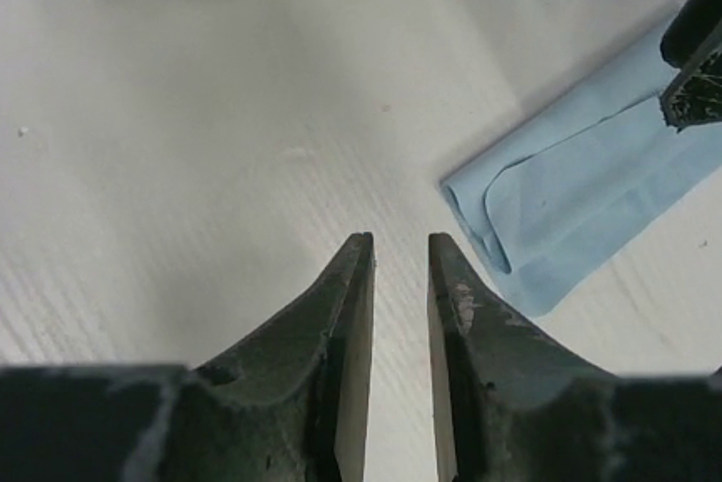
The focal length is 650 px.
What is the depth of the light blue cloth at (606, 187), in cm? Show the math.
Physical size: about 6.0 cm
Edge pixels: (549, 107), (639, 233)
Size in the image = sqrt((639 - 549)^2 + (233 - 107)^2) = 155 px
Depth = focal length * physical size / size in the image = 650 * 6.0 / 155 = 25.2 cm
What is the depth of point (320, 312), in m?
0.097
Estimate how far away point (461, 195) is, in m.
0.219
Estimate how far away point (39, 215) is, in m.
0.174
